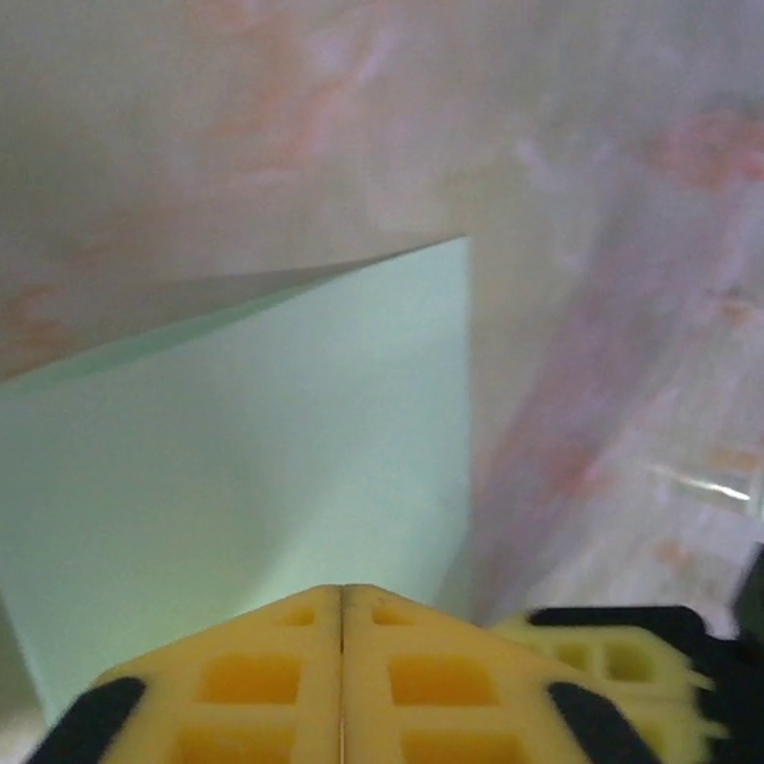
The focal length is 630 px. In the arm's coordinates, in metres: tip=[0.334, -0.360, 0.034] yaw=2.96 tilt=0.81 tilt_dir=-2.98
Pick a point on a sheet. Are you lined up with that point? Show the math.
Sheet: pixel (225, 462)
Going straight down, the gripper lands at: (268, 533)
Error right in the image ≈ -0.008 m
Error up in the image ≈ 0.016 m
Image right, in the arm's axes = (cos(yaw), sin(yaw)) = (cos(2.96), sin(2.96)) = (-0.984, 0.181)
Image up, in the arm's axes = (-sin(yaw), cos(yaw)) = (-0.181, -0.984)
Move = error right × image right + error up × image up = -0.008 × (-0.984, 0.181) + 0.016 × (-0.181, -0.984) = (0.005, -0.017) m
Goal = tip + move = (0.334, -0.360) + (0.005, -0.017) = (0.339, -0.377) m
Distance to move = √(0.005² + (-0.017)²) = 0.018 m
Lined up (within 0.02 m)? 0.018 < 0.02, so yes
